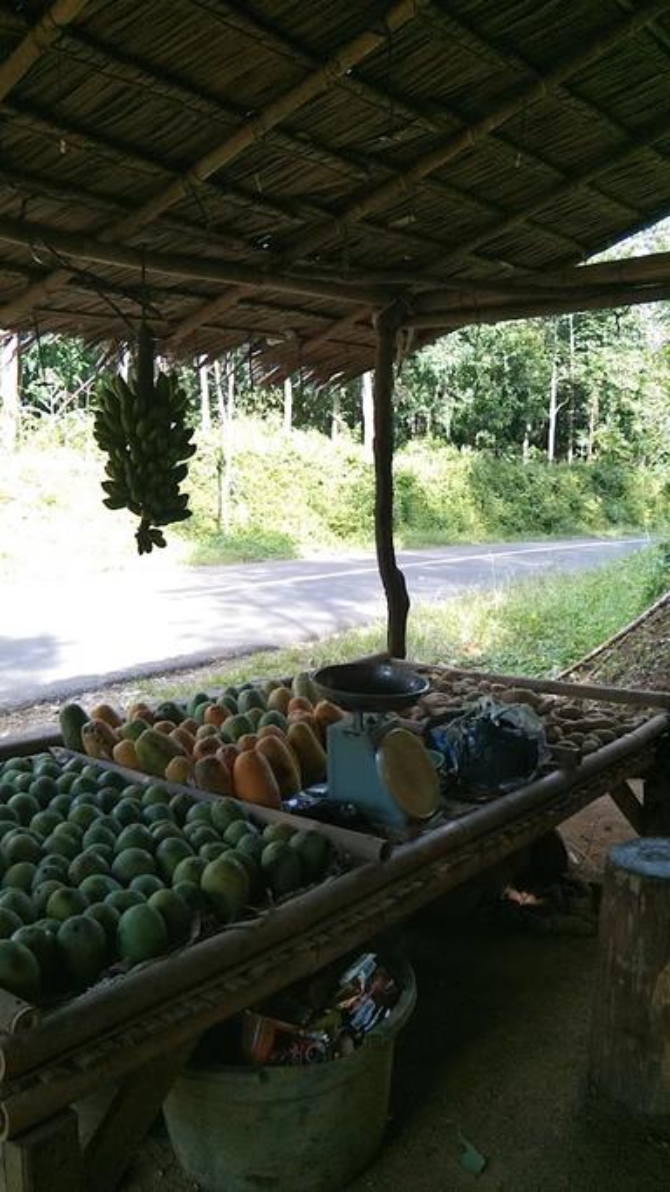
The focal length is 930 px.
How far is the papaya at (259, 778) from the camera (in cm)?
264.3
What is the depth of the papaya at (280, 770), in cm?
284.8
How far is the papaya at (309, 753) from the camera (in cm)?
302.7
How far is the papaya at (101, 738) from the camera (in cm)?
304.3
